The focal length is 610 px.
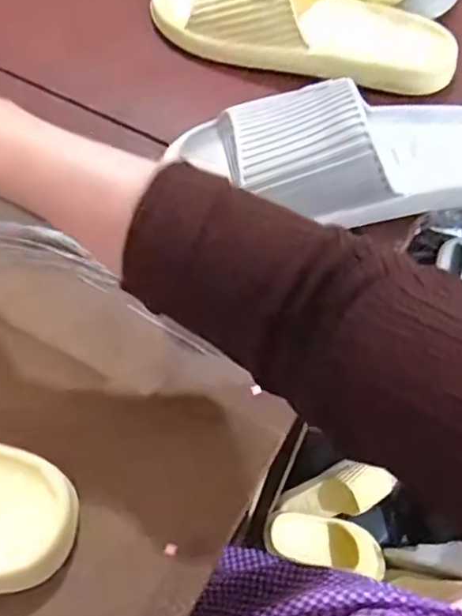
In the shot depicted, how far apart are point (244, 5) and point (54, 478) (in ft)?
1.241

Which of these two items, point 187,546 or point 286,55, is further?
point 286,55

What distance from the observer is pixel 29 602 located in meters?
0.332

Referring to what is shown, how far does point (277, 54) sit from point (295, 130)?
0.439ft

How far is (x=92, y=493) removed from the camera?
0.366 m

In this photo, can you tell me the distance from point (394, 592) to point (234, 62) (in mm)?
449

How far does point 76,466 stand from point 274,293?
0.176 metres

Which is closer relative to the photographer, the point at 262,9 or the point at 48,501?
the point at 48,501

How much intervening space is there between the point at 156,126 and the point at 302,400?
10.05 inches

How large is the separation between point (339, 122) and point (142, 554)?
0.943 feet

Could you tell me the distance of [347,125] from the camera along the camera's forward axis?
14.83 inches

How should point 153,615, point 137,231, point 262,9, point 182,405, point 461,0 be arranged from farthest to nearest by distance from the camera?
point 461,0
point 262,9
point 182,405
point 153,615
point 137,231

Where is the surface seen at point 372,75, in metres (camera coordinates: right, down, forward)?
(0.111, -0.181, 0.495)

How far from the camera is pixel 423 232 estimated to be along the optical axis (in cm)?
138.3

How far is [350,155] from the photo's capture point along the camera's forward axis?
1.237ft

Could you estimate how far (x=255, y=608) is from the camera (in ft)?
1.639

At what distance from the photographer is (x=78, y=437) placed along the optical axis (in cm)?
38.2

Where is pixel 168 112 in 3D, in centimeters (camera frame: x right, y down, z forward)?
(-4.7, -14.6, 47.3)

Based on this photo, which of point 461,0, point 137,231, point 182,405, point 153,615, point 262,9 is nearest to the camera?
point 137,231

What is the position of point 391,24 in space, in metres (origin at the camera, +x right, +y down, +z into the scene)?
(0.133, -0.233, 0.525)

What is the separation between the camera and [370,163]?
378 millimetres

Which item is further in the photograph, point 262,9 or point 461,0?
point 461,0

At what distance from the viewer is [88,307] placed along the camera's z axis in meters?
0.449
